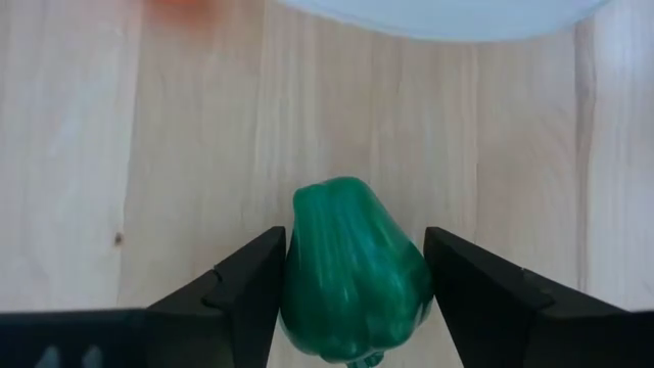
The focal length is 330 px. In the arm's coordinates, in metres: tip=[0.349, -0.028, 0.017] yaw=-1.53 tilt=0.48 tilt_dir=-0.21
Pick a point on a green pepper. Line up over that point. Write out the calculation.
Green pepper: at (358, 296)
Spot straight below the gripper: (360, 245)
Error right in the image ≈ -0.005 m
Error up in the image ≈ -0.012 m
Image right, in the arm's axes = (cos(yaw), sin(yaw)) = (cos(-1.53), sin(-1.53)) = (0.041, -0.999)
Image up, in the arm's axes = (-sin(yaw), cos(yaw)) = (0.999, 0.041)
Move = error right × image right + error up × image up = -0.005 × (0.041, -0.999) + (-0.012) × (0.999, 0.041) = (-0.012, 0.005) m
Goal = tip + move = (0.349, -0.028) + (-0.012, 0.005) = (0.337, -0.023) m
Length of the move = √((-0.012)² + 0.005²) = 0.013 m
Lined up to begin with (within 0.02 m)? 0.013 < 0.02, so yes
